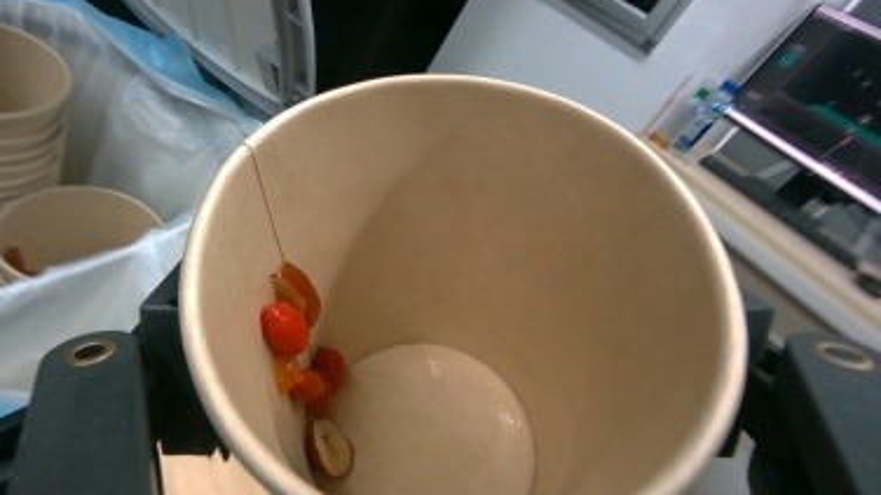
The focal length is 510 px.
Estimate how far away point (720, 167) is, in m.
1.46
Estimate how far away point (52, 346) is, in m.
0.17
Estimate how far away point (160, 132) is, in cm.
27.7
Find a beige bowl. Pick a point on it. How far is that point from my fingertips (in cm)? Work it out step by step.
Where the fingertips would meet: pixel (422, 252), depth ≈ 11.2 cm
Beige bowl: pixel (500, 240), depth ≈ 12.6 cm
Forward = object depth - fingertip depth = 12.6 - 11.2 = 1.4 cm
Right of the fingertips ≈ 2.0 cm
Down from the fingertips ≈ -0.2 cm
Straight-line distance = sqrt(forward^2 + right^2 + down^2) = sqrt(1.4^2 + 2.0^2 + (-0.2)^2) = 2.4 cm
